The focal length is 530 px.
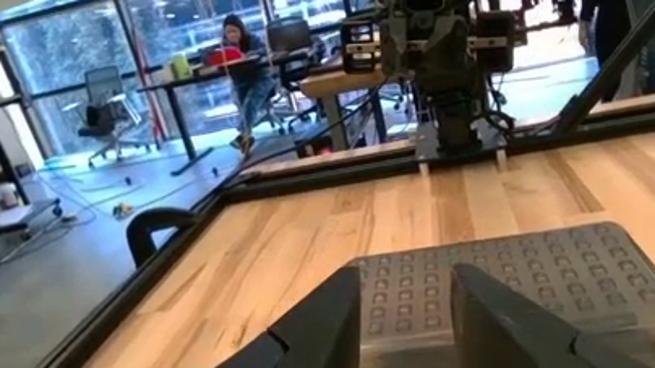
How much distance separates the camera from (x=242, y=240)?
665 millimetres

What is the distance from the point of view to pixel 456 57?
1.822ft

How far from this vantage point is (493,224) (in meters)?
0.541

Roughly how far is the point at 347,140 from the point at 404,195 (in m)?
1.531

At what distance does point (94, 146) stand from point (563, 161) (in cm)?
518.8

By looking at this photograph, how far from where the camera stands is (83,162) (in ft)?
17.296

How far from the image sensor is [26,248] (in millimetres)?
3780

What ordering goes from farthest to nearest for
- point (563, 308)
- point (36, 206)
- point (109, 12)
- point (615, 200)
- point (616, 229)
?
point (109, 12), point (36, 206), point (615, 200), point (616, 229), point (563, 308)

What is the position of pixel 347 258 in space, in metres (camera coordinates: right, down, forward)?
(0.022, 0.078, 0.549)

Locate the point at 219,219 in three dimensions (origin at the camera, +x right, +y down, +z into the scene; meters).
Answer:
(-0.153, 0.052, 0.762)

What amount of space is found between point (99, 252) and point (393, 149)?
300.5 centimetres

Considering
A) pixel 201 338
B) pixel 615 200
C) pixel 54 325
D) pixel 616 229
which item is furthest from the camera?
pixel 54 325

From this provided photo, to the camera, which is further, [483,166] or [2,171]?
[2,171]

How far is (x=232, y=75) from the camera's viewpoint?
13.911 ft

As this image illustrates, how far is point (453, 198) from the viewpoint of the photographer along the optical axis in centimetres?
62.8

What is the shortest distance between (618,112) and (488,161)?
0.659 feet

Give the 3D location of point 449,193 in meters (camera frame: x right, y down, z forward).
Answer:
(0.154, 0.012, 0.648)

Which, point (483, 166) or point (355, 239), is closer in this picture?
point (355, 239)

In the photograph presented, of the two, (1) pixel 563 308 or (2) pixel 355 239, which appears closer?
(1) pixel 563 308

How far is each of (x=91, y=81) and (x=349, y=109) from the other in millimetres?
3571

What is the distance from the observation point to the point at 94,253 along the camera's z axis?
3352 millimetres

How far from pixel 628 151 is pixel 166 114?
4.754 m

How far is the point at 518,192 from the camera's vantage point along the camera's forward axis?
1.979ft
